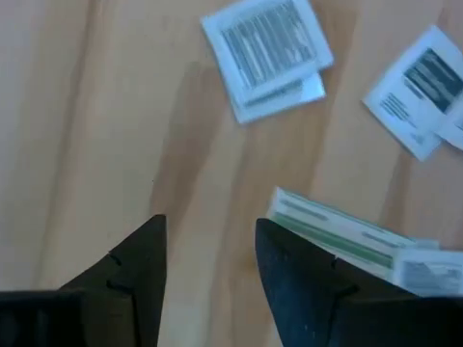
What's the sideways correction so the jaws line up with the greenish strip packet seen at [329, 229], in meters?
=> right: 0.072
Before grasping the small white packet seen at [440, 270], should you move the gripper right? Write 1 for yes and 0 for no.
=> 1
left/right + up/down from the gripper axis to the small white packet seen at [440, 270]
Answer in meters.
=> right: 0.138 / down: 0.058
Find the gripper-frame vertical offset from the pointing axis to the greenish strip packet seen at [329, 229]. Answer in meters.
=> down: 0.035
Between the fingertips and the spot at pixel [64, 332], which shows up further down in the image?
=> the spot at pixel [64, 332]
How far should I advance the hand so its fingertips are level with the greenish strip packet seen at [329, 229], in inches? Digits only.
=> 2.4
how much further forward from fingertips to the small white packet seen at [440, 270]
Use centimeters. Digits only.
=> 5.5
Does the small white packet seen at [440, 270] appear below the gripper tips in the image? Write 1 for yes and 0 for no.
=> 1
